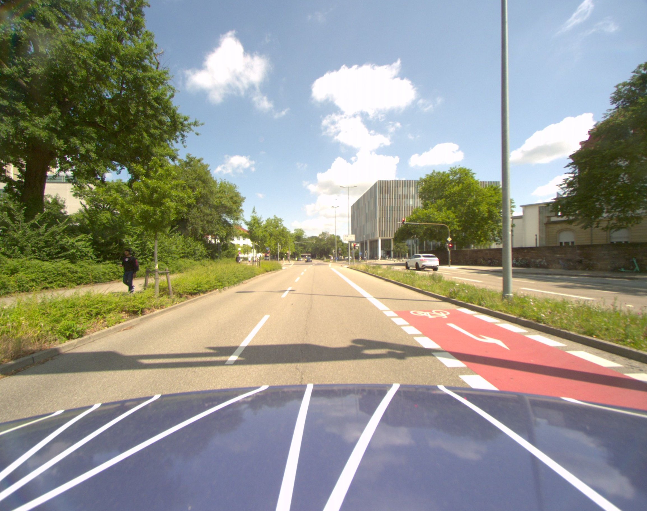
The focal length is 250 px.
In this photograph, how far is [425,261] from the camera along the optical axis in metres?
24.5

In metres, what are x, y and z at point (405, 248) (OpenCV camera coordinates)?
(22.93, -1.80, 73.71)

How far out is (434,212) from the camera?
38.3 meters

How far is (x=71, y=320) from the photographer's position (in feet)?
16.5

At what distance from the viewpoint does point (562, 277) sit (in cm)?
2035

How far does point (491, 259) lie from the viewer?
109 ft

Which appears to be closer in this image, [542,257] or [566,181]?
[566,181]

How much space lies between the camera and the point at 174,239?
22656 millimetres

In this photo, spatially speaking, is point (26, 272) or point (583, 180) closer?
point (26, 272)

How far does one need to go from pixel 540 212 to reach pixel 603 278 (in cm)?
5208

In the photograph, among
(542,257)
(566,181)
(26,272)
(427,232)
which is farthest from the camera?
(427,232)

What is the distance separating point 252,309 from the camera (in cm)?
786

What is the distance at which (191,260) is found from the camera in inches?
865

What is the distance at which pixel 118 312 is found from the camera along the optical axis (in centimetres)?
603

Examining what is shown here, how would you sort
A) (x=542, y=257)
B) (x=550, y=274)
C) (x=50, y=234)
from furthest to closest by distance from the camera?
(x=542, y=257) > (x=550, y=274) > (x=50, y=234)

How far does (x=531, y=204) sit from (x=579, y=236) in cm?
2816

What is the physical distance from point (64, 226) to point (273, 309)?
11.1m

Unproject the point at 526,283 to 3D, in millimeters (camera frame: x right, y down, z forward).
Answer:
(11902, 1671, 15696)

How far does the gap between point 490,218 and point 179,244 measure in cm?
4308

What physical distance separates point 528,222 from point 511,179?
228 ft

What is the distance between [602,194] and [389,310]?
22.6 meters

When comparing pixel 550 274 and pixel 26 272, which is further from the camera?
pixel 550 274

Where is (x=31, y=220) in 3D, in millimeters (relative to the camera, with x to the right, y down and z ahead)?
(-14305, -1688, 11670)
